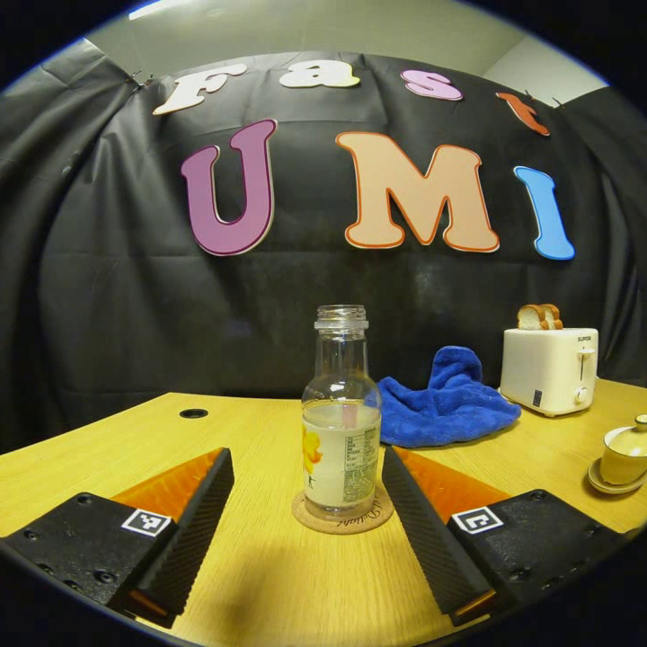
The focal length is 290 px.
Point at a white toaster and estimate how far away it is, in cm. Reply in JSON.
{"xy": [548, 356], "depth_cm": 33.2}
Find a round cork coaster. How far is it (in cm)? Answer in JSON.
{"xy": [373, 519], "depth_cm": 17.1}
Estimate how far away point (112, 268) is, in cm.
54.7
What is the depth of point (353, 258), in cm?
51.6
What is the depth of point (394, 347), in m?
0.526
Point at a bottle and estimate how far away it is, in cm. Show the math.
Position in the image: (341, 394)
Edge pixels: (302, 412), (380, 412)
Apparent size = 380 - 302 = 78 px
Actual size ≈ 5.1 cm
Distance from the camera = focal length * actual size / apparent size = 290 * 5.1 / 78 = 19.0 cm
